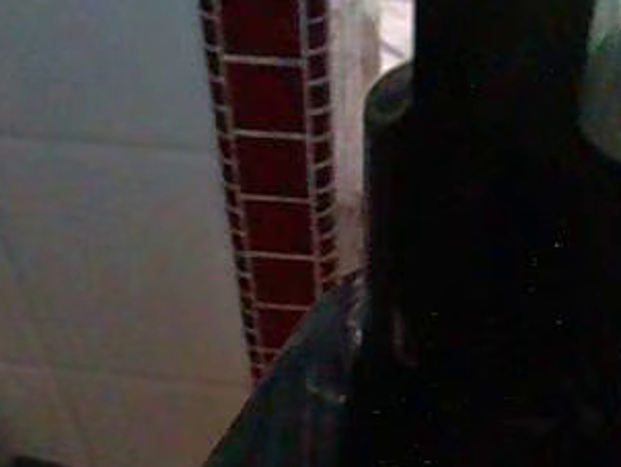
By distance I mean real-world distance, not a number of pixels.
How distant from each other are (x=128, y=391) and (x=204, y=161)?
26.6 centimetres

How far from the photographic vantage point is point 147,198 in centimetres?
56.9

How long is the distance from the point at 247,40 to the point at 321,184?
0.10 metres

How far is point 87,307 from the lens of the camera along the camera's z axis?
658 millimetres

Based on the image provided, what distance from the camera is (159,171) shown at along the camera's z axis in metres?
0.55

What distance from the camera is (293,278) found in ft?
1.87

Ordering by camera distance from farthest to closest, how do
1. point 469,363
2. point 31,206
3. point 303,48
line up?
point 31,206 > point 303,48 > point 469,363

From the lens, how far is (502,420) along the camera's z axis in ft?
0.22

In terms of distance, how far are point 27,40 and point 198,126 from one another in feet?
0.35

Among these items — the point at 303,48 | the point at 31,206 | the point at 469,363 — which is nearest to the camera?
the point at 469,363

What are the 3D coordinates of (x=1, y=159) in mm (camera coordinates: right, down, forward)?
(-202, -48, 584)

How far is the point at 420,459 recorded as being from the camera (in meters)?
0.07

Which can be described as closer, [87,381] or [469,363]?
[469,363]

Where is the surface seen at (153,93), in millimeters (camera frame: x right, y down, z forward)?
(-92, -82, 516)

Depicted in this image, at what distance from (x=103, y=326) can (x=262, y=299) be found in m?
0.15

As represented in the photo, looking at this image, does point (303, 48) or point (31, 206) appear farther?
point (31, 206)

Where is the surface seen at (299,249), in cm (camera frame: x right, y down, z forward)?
(-0.7, 1.1, 55.3)

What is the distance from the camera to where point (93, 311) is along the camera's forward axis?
0.66 metres

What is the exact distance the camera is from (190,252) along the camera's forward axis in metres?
0.59

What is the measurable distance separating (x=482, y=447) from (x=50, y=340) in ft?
2.20

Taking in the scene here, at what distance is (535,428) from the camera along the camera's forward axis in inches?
2.64

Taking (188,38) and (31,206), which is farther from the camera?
(31,206)
